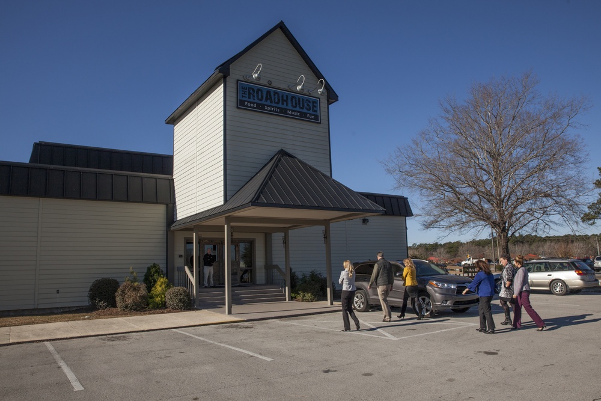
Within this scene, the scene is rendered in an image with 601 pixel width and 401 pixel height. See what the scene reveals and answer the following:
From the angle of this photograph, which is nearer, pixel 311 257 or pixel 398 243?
pixel 311 257

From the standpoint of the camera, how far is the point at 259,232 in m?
19.6

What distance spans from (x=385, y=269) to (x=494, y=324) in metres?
2.88

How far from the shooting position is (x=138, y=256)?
58.3 feet

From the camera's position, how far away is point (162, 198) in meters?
18.6

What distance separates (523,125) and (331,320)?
55.2ft

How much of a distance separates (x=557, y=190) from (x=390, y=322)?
15.5m

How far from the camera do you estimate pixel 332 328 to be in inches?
441

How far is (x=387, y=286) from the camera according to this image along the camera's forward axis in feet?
39.3

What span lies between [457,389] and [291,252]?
14.0m

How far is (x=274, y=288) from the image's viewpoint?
59.8ft

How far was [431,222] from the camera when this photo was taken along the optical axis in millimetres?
25906

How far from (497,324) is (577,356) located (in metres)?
3.51

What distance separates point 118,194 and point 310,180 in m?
7.67

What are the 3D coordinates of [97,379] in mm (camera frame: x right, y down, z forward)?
(-2934, 2591, 6637)

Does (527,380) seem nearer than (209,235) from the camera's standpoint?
Yes

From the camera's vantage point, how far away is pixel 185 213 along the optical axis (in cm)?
1789

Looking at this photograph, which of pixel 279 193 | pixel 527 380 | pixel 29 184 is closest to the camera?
pixel 527 380

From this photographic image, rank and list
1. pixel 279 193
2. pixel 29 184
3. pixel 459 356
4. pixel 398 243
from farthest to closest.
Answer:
pixel 398 243 → pixel 29 184 → pixel 279 193 → pixel 459 356

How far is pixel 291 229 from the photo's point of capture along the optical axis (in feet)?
63.2

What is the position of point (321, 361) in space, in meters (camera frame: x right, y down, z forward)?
(0.35, 2.67, 7.64)

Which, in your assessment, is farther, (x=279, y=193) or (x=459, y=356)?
(x=279, y=193)

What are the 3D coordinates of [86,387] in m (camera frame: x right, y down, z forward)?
(-2.91, 2.55, 6.25)
